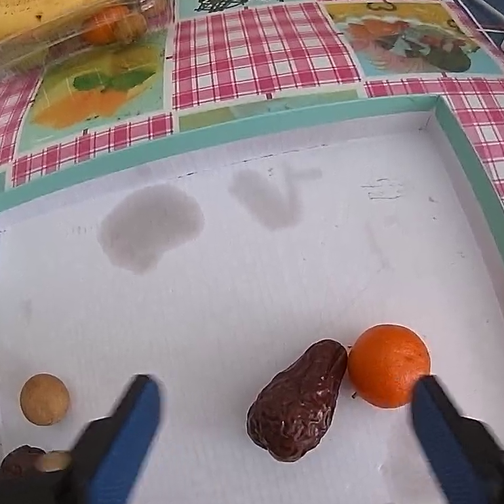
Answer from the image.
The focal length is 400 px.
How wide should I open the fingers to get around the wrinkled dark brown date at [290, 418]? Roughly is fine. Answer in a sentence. It measures about 30 millimeters.
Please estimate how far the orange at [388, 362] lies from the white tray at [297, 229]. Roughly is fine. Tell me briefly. About 87 millimeters, straight-line.
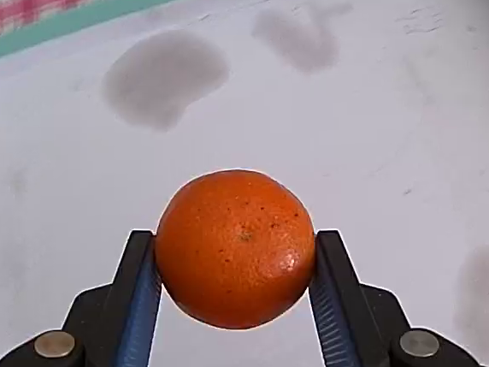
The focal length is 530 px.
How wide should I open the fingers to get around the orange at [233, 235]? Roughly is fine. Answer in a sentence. It measures about 34 millimeters.
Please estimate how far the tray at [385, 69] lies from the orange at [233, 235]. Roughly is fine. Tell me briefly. About 164 millimeters, straight-line.
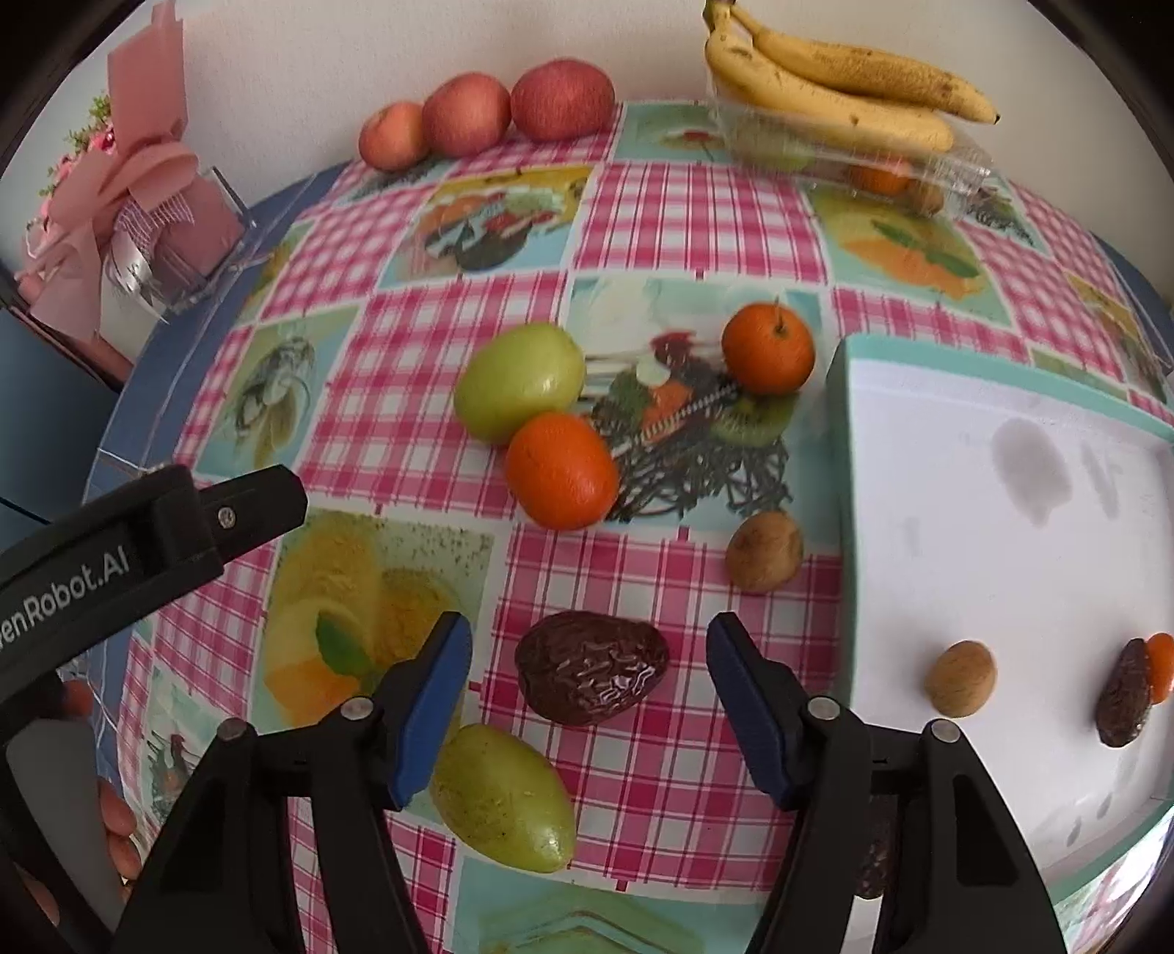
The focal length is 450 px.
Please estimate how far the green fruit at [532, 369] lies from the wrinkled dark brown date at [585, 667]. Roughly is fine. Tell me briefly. About 96 millimeters, straight-line.
